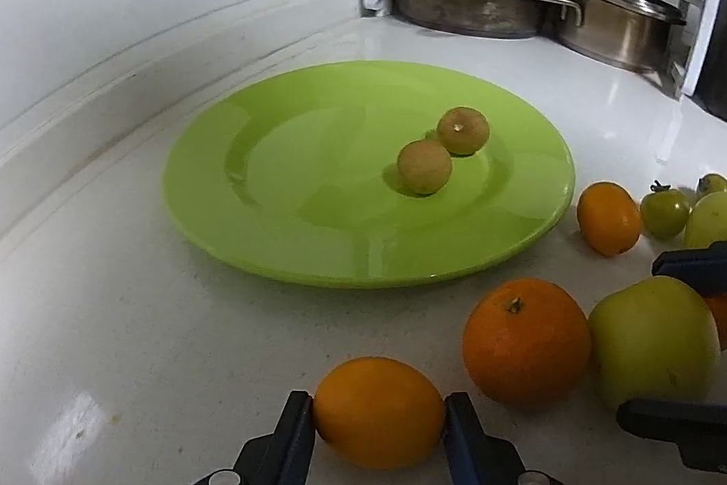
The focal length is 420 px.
Query: Of the left or right border of the picture, which does the smaller orange seen at 608,217 sit away from?
A: right
B: left
Result: B: left
Query: A time-of-flight sensor at the camera times light round trips. Which gives the shorter round trip: the small orange seen at 376,414 or the smaller orange seen at 608,217?
A: the smaller orange
B: the small orange
Result: B: the small orange
Query: Assuming the lens faces north, is the small orange seen at 376,414 west or east of the smaller orange seen at 608,217?
A: east
B: west
Result: B: west
